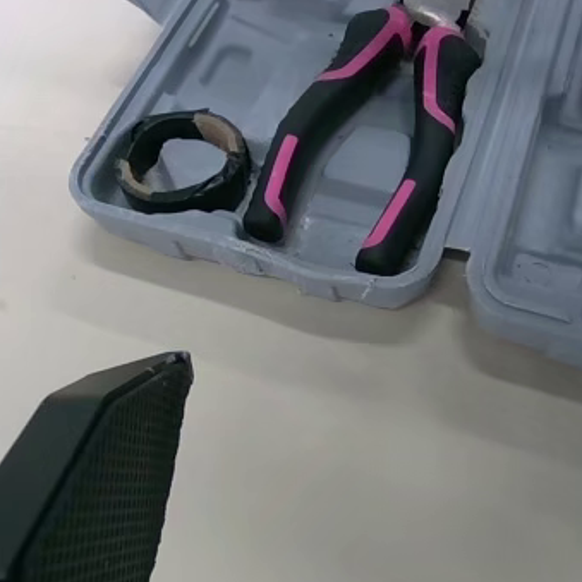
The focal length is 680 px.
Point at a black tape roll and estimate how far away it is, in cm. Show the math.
Location: (222, 191)
Opposite edges: (117, 163), (249, 159)
Size in pixels = √((249 - 117)² + (163 - 159)²) = 132 px
Physical size ≈ 4.5 cm
Depth = focal length · physical size / size in pixels = 680 · 4.5 / 132 = 23.2 cm
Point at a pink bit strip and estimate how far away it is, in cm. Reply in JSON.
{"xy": [397, 24], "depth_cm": 24.8}
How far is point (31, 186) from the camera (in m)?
0.256
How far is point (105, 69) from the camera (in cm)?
28.7
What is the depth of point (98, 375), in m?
0.085
